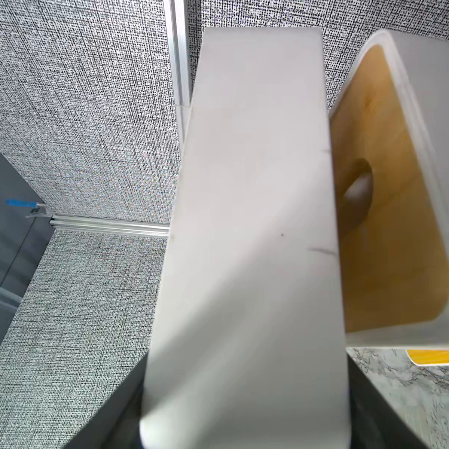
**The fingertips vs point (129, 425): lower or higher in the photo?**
Higher

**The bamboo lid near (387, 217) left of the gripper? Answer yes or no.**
No

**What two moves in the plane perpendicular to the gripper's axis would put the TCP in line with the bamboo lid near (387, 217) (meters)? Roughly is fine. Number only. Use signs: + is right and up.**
(0.05, 0.05)

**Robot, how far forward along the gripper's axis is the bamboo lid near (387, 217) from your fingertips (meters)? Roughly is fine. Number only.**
0.02

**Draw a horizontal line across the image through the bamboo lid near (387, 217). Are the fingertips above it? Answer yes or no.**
No

